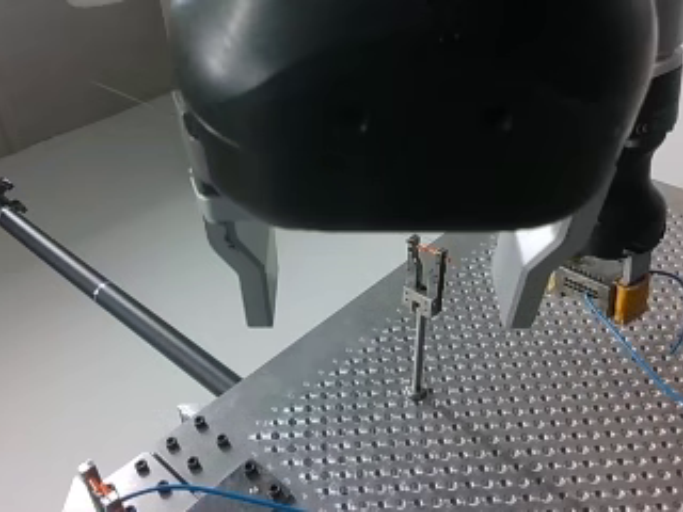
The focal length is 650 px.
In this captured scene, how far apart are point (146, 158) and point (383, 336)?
6.348 ft

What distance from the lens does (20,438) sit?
4.556 feet

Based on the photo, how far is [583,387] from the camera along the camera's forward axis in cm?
60.0

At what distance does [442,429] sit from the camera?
56.1cm

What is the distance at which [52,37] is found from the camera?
84.95 inches

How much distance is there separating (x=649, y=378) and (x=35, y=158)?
2.26m

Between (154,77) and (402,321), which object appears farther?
(154,77)

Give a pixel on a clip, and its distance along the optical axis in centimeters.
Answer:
[423,280], 51.8 centimeters

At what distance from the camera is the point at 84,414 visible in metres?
1.44

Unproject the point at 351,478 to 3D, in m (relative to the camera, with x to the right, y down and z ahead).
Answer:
(0.008, 0.181, 0.522)

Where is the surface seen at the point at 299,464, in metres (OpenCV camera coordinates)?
(-0.034, 0.173, 0.535)

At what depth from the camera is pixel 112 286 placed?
0.77 metres

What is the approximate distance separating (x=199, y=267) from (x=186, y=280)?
6.7 centimetres

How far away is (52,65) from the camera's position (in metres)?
2.19

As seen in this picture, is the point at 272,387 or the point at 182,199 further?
the point at 182,199

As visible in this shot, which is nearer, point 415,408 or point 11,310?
point 415,408

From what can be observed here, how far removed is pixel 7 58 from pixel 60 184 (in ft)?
1.38

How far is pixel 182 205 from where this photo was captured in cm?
214.6
